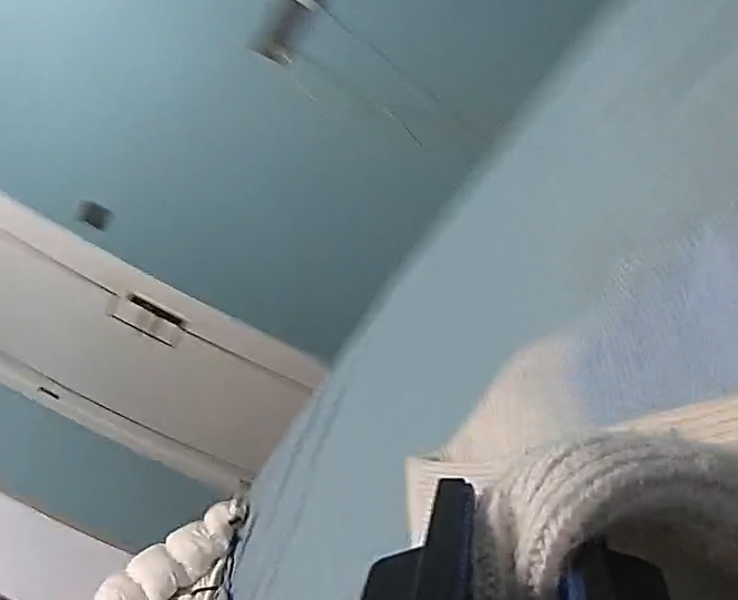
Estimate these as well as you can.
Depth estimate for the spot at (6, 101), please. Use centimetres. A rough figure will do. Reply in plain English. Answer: Along the camera's viewing axis, the spot at (6, 101) is 197 centimetres out.
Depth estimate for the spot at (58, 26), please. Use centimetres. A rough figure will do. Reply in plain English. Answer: Along the camera's viewing axis, the spot at (58, 26) is 184 centimetres out.
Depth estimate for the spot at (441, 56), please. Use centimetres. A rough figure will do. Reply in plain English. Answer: Along the camera's viewing axis, the spot at (441, 56) is 186 centimetres out.
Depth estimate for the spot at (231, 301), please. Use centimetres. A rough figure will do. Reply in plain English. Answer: Along the camera's viewing axis, the spot at (231, 301) is 234 centimetres out.
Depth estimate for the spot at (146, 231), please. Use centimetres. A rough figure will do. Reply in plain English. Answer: Along the camera's viewing axis, the spot at (146, 231) is 221 centimetres out.
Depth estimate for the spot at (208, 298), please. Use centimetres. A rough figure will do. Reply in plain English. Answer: Along the camera's viewing axis, the spot at (208, 298) is 234 centimetres out.
